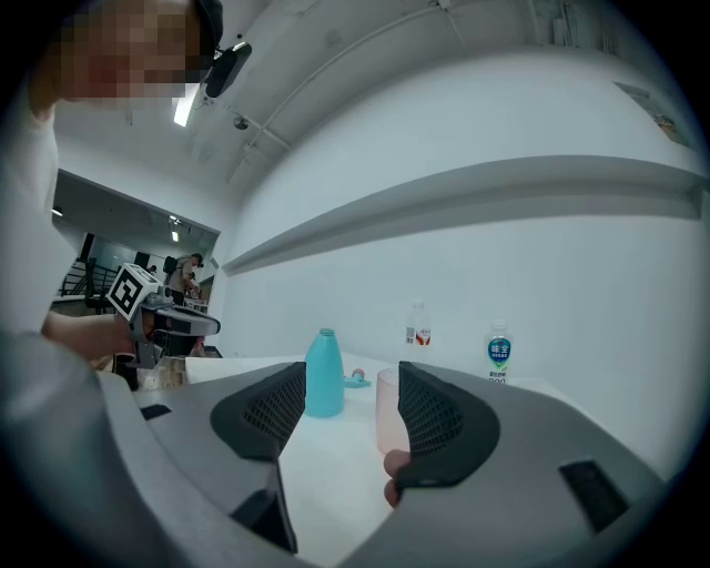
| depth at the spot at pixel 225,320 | 194.5 cm |
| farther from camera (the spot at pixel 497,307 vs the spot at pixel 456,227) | the spot at pixel 456,227 |
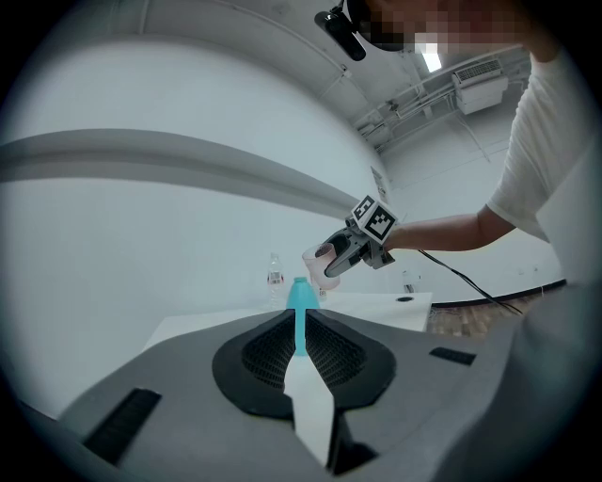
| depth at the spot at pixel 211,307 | 50.0 cm |
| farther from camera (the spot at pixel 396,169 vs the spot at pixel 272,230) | the spot at pixel 396,169 |
